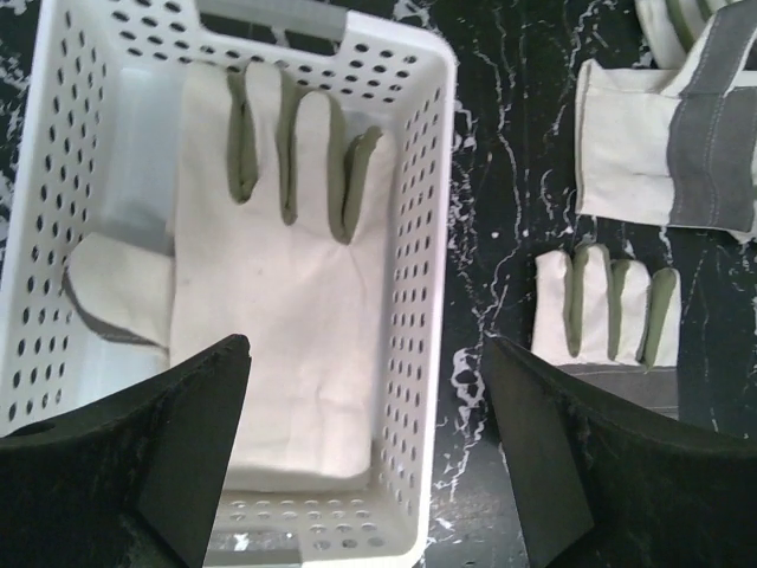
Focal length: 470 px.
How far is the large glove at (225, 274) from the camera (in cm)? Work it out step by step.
True span ≈ 17.7 cm
Endpoints: (71, 263), (382, 287)
Span in the image = sqrt((382 - 71)^2 + (287 - 263)^2) = 312 px
Distance = focal length * true span / span in the image = 470 * 17.7 / 312 = 26.7 cm
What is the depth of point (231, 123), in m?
0.283
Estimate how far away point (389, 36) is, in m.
0.256
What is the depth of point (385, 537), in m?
0.252
